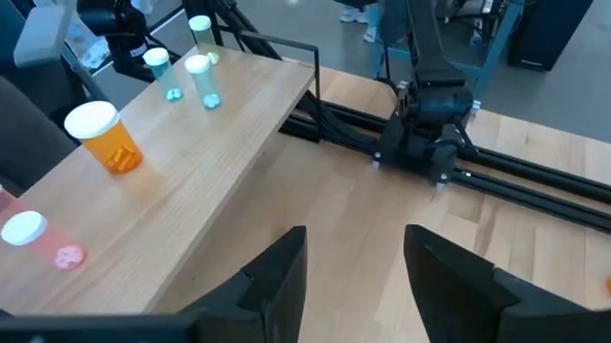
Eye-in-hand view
1. To set a sponge in the opposite half of the image from the white cap at (x=93, y=118), should the robot put it in the right or left half?
Right.
2. Viewing this photo on a small screen that starts at the top and scrolls down, which of the white cap at (x=93, y=118) or the bottle at (x=157, y=57) comes into view first?
The bottle.
